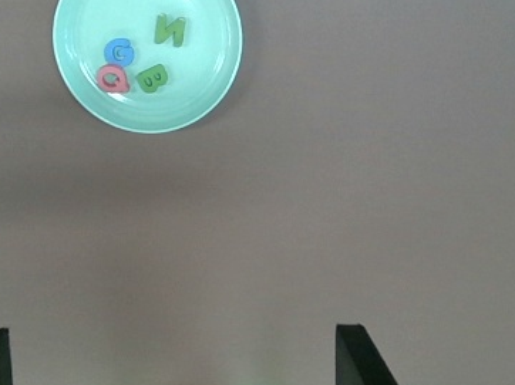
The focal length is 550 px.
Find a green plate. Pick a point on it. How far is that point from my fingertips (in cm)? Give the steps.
Where the fingertips would meet: at (173, 336), depth ≈ 16.4 cm
Green plate: at (147, 20), depth ≈ 58.7 cm
Ahead = object depth − fingertip depth = 58.7 − 16.4 = 42.3 cm
Right of the fingertips ≈ -5.6 cm
Down from the fingertips ≈ -18.3 cm
Total distance = √(ahead² + right² + down²) = √(42.3² + (-5.6)² + (-18.3)²) = 46.4 cm
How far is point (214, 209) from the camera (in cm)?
64.1
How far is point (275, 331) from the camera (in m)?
0.677
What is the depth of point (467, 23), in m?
0.577
